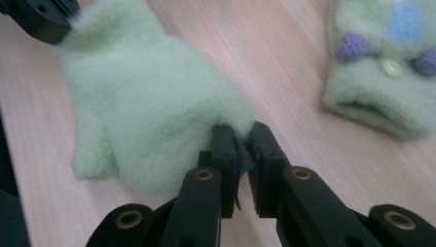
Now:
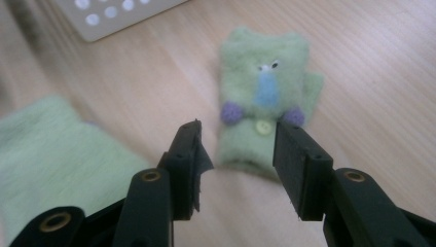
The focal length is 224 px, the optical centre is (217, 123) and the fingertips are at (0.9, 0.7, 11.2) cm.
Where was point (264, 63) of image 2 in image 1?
out of view
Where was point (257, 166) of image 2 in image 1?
[382, 112]
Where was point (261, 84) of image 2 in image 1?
[396, 14]
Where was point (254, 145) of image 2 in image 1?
[382, 86]
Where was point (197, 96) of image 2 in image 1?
[299, 30]
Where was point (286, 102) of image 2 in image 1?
[430, 38]
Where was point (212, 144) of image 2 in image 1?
[317, 85]
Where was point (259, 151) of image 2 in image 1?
[390, 93]
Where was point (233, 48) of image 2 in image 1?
out of view
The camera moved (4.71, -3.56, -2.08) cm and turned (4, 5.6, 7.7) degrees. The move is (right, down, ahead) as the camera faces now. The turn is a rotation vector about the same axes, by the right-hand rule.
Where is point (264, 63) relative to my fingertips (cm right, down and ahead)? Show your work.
In image 1: out of view, so can't triangulate
Depth ≈ 16.7 cm
Right of the camera = (x - centre x) × depth / focal length = (264 - 217) × 16.7 / 224 = 3.5 cm
Down from the camera = (y - centre y) × depth / focal length = (63 - 123) × 16.7 / 224 = -4.5 cm
From the fingertips = (right, down, depth) - fingertips = (3.5, -4.5, 16.7) - (0.9, 0.7, 11.2) = (2.6, -5.2, 5.5) cm
If I closed now, would that point be between the fingertips? no
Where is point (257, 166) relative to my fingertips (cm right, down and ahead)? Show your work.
In image 1: (382, 112)
Lens distortion: small
With the camera's turn undone = (382, 112) rotated by (-4, -5.6, -7.7) degrees = (348, 109)
Shift in x = 348 - 257 = 91 px
Pixels from centre = 348 - 217 = 131 px
Depth = (focal length × move right - pixels from centre × move ahead) / shift = (224 × 4.71 - 131 × (-2.08)) / 91 = (1055.04 - (-272.48)) / 91 = 1327.52 / 91 = 14.6 cm
Right of the camera = (x - centre x) × depth / focal length = (257 - 217) × 14.6 / 224 = 2.6 cm
Down from the camera = (y - centre y) × depth / focal length = (166 - 123) × 14.6 / 224 = 2.8 cm
From the fingertips = (right, down, depth) - fingertips = (2.6, 2.8, 14.6) - (0.9, 0.7, 11.2) = (1.7, 2.1, 3.4) cm
If I closed now, would that point be between the fingertips? no
